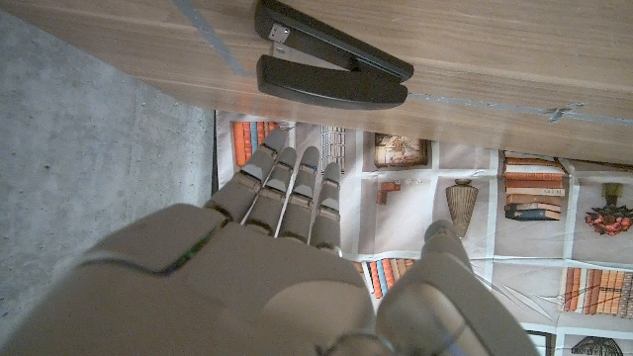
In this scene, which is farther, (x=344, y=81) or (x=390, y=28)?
(x=344, y=81)

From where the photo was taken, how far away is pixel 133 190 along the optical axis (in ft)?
1.419

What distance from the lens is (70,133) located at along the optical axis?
31.4cm

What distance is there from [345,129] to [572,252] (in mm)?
621

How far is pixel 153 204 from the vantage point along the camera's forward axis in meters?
0.490

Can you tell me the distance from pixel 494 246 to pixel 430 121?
1.246ft

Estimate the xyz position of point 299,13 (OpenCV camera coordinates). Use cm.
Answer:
(-1.6, -12.2, 16.8)

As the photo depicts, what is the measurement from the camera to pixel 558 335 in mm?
549

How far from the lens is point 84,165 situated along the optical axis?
13.33 inches

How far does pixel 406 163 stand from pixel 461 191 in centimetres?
15.4

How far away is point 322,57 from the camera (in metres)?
0.202

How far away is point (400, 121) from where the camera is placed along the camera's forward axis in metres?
0.431

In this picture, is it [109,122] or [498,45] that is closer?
[498,45]

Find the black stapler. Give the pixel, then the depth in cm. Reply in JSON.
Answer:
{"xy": [332, 83], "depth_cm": 19.2}

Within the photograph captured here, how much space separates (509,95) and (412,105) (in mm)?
113

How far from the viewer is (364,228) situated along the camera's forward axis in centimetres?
58.6

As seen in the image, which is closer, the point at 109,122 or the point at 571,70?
the point at 571,70

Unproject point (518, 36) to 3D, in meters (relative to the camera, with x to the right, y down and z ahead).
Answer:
(0.146, -0.102, 0.162)
